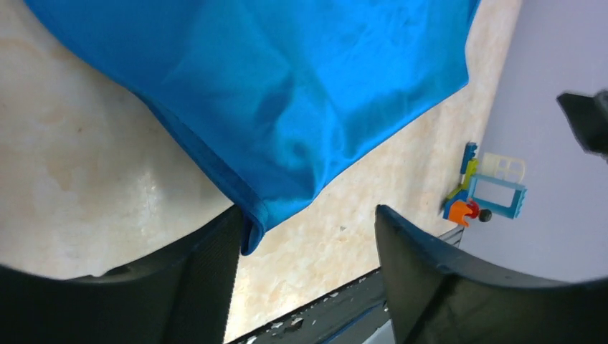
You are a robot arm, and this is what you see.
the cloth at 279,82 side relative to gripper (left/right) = left
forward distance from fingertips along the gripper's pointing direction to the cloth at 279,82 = 10 cm
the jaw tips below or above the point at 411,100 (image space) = below
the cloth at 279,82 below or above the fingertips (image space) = above
